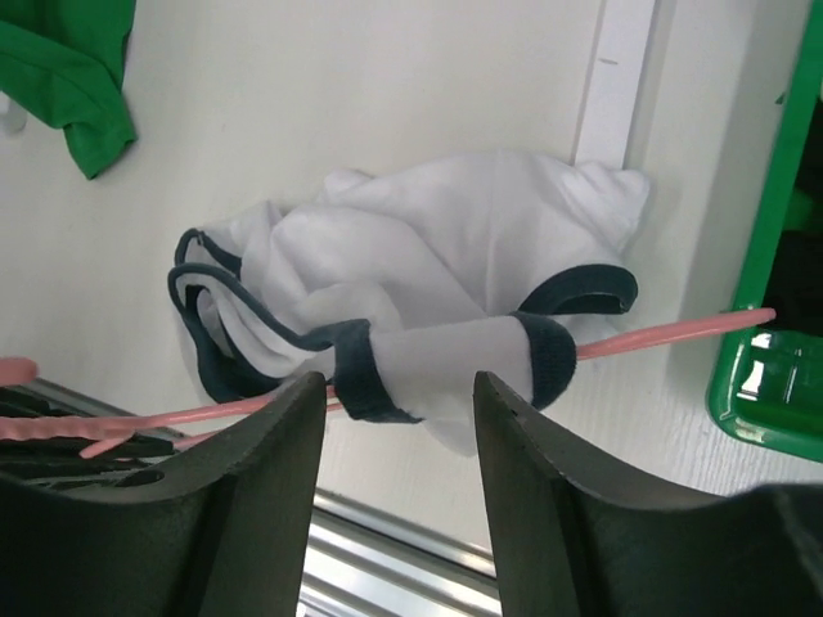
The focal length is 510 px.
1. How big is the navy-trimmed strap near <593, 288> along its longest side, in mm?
From one end to the other, the navy-trimmed strap near <593, 288> is roughly 56 millimetres.
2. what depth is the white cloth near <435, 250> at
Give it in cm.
Measured from the camera, the white cloth near <435, 250> is 30.2 centimetres away.
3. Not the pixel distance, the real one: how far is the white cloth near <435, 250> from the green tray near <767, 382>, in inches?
Taking depth into account, the white cloth near <435, 250> and the green tray near <767, 382> are 8.2 inches apart.
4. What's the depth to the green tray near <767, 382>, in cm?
In camera coordinates, the green tray near <767, 382> has a depth of 28.8 centimetres.
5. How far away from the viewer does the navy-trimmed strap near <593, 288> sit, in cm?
The estimated depth of the navy-trimmed strap near <593, 288> from the camera is 27.7 centimetres.
